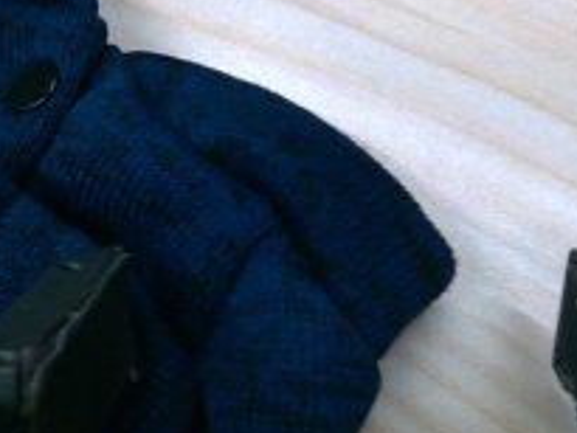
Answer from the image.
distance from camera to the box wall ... box wall not visible
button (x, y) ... (32,85)
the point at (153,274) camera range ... 9.1 cm
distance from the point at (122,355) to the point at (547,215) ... 8.6 cm
